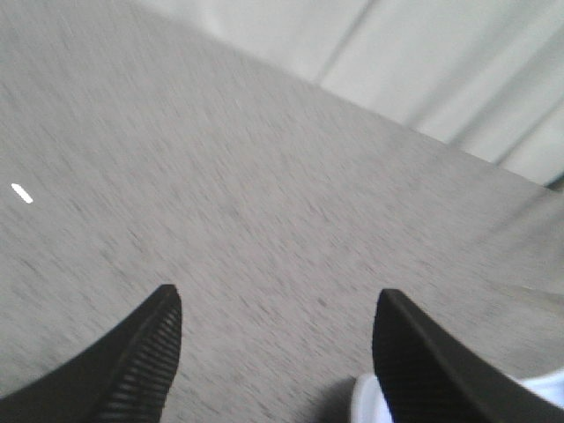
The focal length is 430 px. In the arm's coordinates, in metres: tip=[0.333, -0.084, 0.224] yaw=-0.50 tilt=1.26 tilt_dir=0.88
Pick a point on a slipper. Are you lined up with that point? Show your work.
Slipper: at (367, 401)
Going straight down, the gripper lands: below the image
Gap right in the image ≈ 0.100 m
Gap up in the image ≈ 0.028 m
Image right, in the arm's axes = (cos(yaw), sin(yaw)) = (cos(-0.50), sin(-0.50)) = (0.878, -0.479)
Image up, in the arm's axes = (-sin(yaw), cos(yaw)) = (0.479, 0.878)
Move = gap right · image right + gap up · image up = 0.100 · (0.878, -0.479) + 0.028 · (0.479, 0.878) = (0.101, -0.023) m
Target = tip + move = (0.333, -0.084) + (0.101, -0.023) = (0.434, -0.107) m
Length of the move = √(0.101² + (-0.023)²) = 0.104 m
Lined up (within 0.02 m)? 0.104 ≥ 0.02, so no
